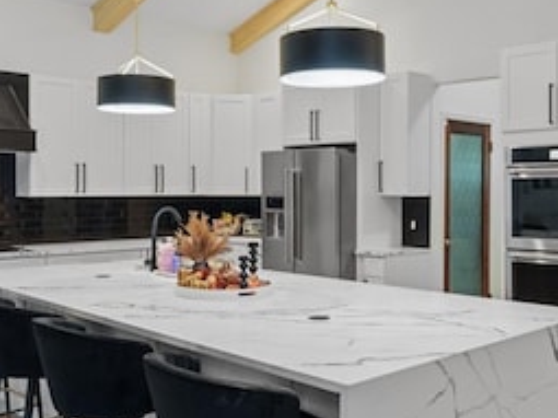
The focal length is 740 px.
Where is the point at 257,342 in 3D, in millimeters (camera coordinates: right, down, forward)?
(-74, 449, 2515)

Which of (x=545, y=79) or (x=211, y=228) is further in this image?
(x=545, y=79)

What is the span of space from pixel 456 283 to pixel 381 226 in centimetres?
116

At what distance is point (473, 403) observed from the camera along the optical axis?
8.08ft

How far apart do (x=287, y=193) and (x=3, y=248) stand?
238 centimetres

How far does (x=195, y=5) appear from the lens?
7.17 meters

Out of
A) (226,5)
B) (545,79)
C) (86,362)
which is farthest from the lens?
(226,5)

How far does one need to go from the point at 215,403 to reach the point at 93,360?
71 centimetres

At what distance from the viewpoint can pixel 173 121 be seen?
23.0ft

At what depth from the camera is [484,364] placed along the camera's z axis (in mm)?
2502

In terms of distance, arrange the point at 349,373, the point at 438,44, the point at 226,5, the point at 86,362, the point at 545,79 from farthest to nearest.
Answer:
the point at 226,5, the point at 438,44, the point at 545,79, the point at 86,362, the point at 349,373

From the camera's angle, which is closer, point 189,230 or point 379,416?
point 379,416

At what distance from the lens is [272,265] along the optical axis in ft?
21.5

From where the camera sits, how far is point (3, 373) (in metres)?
3.30

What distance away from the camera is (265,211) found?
6.64 meters

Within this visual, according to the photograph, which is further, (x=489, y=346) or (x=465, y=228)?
(x=465, y=228)

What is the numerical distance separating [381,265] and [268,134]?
1.96 m

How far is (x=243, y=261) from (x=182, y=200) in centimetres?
402

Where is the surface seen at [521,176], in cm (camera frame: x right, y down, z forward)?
(164, -22, 501)

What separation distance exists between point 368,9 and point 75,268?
359 centimetres

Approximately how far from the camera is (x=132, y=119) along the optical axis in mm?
6731

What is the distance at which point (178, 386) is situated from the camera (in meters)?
2.18

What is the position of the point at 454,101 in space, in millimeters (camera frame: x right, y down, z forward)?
(1597, -981, 6759)
